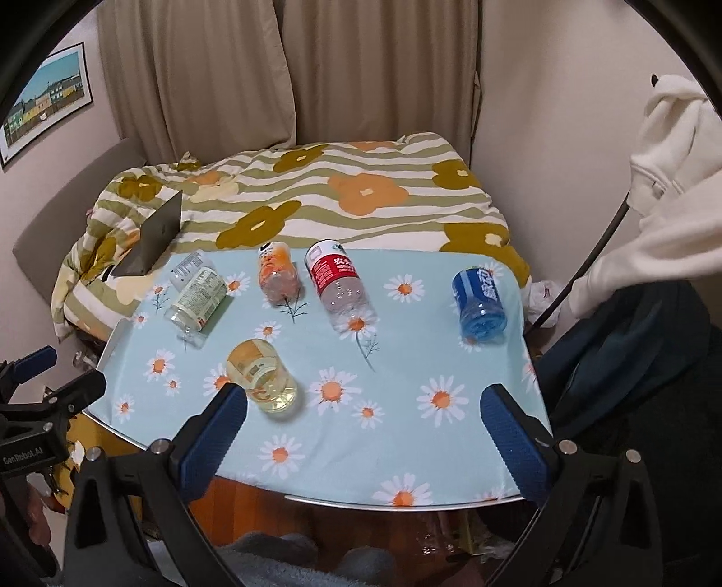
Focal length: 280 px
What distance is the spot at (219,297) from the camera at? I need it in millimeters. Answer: 399 mm
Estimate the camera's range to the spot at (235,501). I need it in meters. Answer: 0.791 m
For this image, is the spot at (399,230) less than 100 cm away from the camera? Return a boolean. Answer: true
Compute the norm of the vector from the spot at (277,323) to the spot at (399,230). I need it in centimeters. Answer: 41.2 cm
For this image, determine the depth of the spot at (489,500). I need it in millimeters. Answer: 228 mm
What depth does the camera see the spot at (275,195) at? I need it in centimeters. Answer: 98.2 cm
